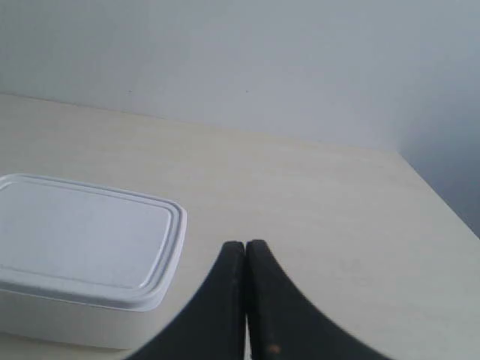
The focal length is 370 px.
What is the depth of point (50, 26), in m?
0.62
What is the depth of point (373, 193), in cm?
59.6
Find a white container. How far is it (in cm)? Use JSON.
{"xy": [83, 256], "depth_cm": 28.7}
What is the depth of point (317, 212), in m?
0.52
